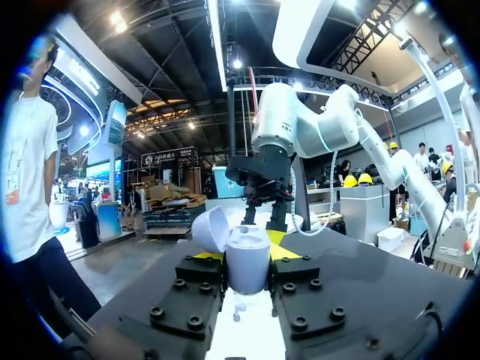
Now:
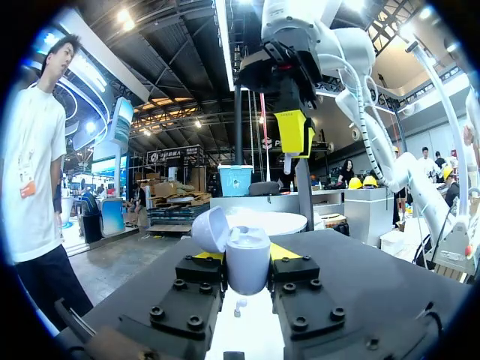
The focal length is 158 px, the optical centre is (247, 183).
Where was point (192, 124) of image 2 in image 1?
[185, 125]
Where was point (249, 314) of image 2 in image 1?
[249, 319]
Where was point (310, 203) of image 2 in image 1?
[306, 202]
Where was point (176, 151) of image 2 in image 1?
[170, 154]
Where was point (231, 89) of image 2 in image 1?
[224, 90]
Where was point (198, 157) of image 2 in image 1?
[192, 158]
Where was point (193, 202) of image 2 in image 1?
[188, 204]
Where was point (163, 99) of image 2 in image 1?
[156, 101]
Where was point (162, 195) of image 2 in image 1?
[157, 198]
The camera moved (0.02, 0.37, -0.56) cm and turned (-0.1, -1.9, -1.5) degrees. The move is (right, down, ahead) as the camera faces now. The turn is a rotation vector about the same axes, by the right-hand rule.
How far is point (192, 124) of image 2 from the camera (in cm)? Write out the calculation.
Same point in image 1: (185, 125)
Lens distortion: too large to triangulate
Estimated depth ≈ 570.0 cm
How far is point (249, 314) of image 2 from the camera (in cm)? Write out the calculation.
Same point in image 1: (249, 319)
Lens distortion: too large to triangulate
Estimated depth ≈ 18.1 cm
